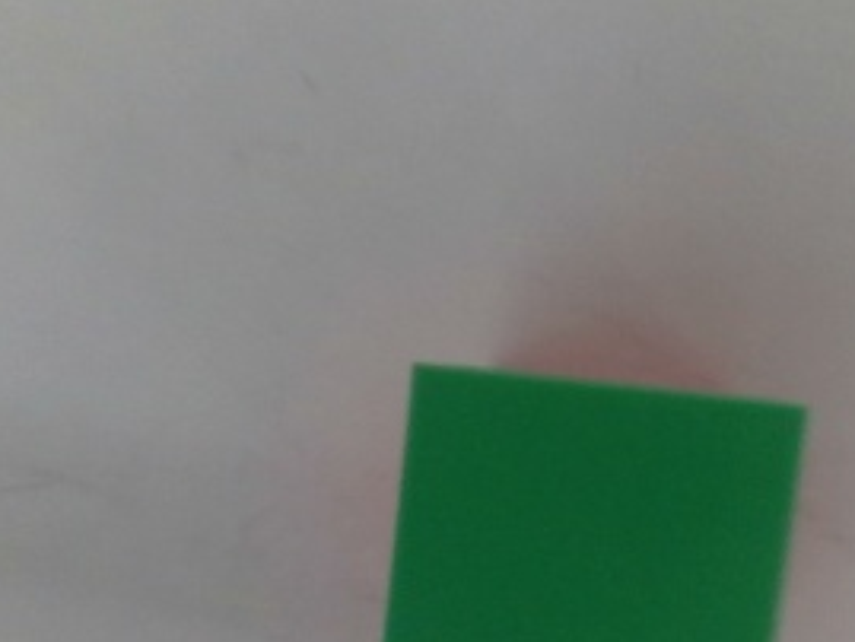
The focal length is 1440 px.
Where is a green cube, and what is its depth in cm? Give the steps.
Position in the image: (592, 580)
Opposite edges: (396, 552), (781, 600)
Apparent size = √((781 − 396)² + (600 − 552)²) = 388 px
True size ≈ 4.9 cm
Depth = focal length × true size / apparent size = 1440 × 4.9 / 388 = 18.2 cm
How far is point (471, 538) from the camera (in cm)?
18.5
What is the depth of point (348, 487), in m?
0.28
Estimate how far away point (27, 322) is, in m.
0.29
